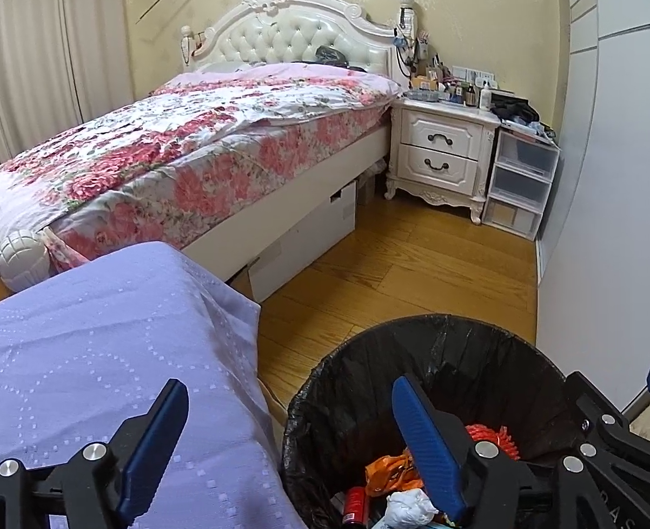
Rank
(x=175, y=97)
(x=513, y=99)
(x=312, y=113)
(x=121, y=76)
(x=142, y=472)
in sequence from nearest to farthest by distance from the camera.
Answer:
(x=142, y=472), (x=312, y=113), (x=513, y=99), (x=175, y=97), (x=121, y=76)

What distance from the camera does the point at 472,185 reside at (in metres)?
1.489

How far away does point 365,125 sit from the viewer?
4.298 feet

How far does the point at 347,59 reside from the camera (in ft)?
5.687

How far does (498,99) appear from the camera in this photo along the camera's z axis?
4.486 feet

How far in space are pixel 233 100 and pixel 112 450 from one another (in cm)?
122.7

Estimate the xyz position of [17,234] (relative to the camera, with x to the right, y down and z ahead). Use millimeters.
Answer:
(-442, -60, 326)

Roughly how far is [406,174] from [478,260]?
0.583 m

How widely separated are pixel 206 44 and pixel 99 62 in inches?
38.63

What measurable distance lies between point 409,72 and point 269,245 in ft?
4.472

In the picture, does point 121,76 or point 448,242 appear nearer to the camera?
point 448,242

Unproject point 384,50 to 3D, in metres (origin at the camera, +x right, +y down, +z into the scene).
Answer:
(0.374, -1.250, 1.629)

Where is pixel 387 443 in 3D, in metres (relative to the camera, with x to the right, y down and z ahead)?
(0.064, 0.168, 0.280)

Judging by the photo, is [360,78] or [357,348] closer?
[357,348]

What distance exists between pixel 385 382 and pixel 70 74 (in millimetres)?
3071

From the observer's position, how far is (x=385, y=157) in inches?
65.22

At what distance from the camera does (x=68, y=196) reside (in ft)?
1.451

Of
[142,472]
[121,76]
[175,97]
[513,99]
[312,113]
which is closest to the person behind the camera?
[142,472]

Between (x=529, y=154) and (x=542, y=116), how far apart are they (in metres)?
0.412

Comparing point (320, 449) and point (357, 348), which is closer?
point (320, 449)

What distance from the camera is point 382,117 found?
145.5 cm

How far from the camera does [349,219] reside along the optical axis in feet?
4.714

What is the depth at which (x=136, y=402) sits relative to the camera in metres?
0.152
